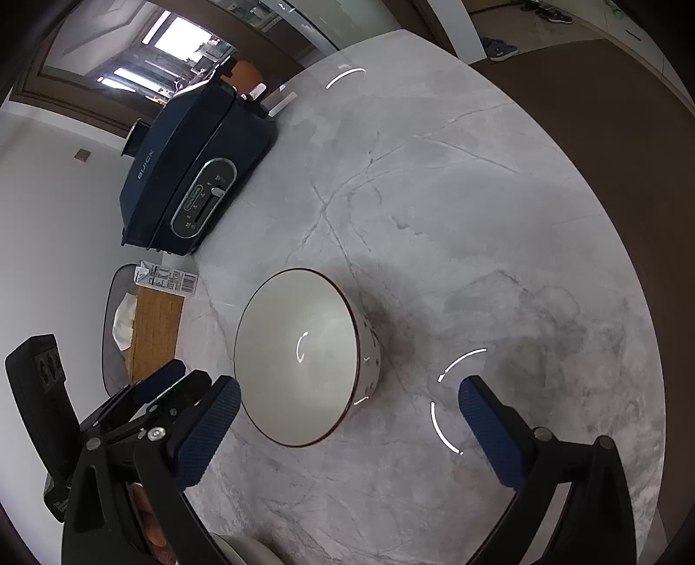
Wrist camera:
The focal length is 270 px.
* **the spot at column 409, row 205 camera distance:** 21cm
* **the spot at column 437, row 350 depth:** 18cm
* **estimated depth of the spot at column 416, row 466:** 16cm
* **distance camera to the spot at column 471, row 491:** 14cm
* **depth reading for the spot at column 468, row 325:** 17cm
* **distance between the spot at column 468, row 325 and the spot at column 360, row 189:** 17cm
